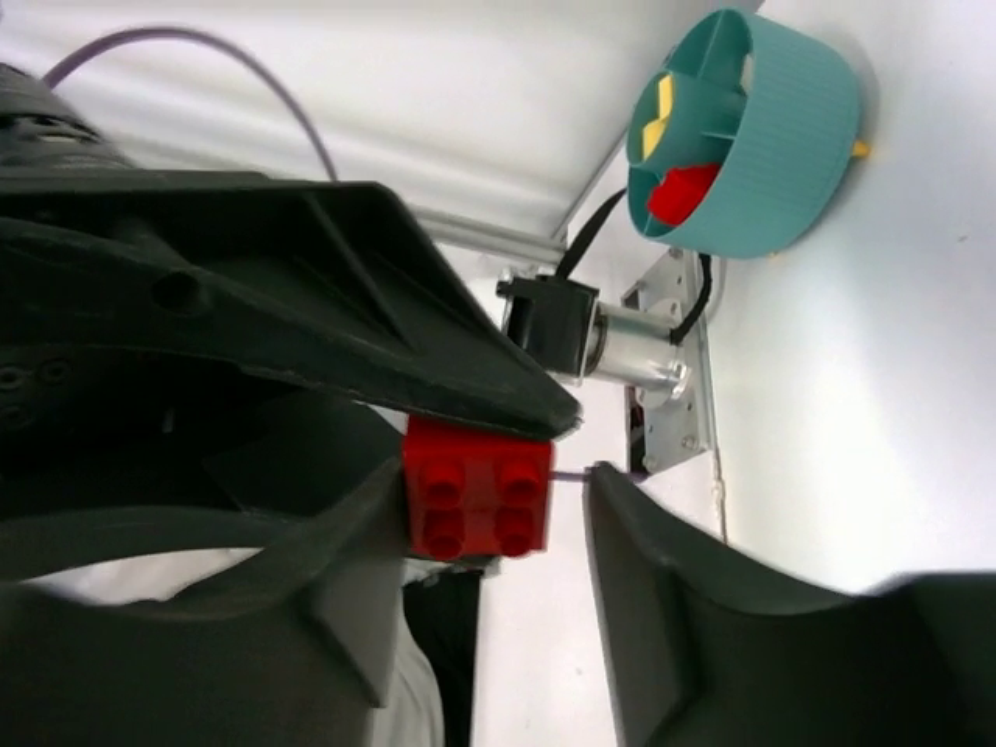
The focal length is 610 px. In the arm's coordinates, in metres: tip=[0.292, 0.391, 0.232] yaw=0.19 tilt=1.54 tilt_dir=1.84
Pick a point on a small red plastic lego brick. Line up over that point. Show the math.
Small red plastic lego brick: pixel (478, 486)
Going straight down, the gripper lands at: (497, 470)
Offset right in the picture ≈ 0.013 m (as if seen from straight overhead; perspective puts the point's pixel left of the landing spot)
Offset up in the picture ≈ -0.012 m
Picture right, in the arm's axes = (cos(yaw), sin(yaw)) = (cos(0.19), sin(0.19)) = (0.982, 0.189)
Picture up, in the arm's axes = (-sin(yaw), cos(yaw)) = (-0.189, 0.982)
Move = offset right × picture right + offset up × picture up = 0.013 × (0.982, 0.189) + (-0.012) × (-0.189, 0.982) = (0.015, -0.009) m
Target = tip + move = (0.292, 0.391) + (0.015, -0.009) = (0.307, 0.382) m
Length of the move = √(0.015² + (-0.009)²) = 0.017 m
Lined up to begin with (within 0.02 m)? 0.017 < 0.02, so yes
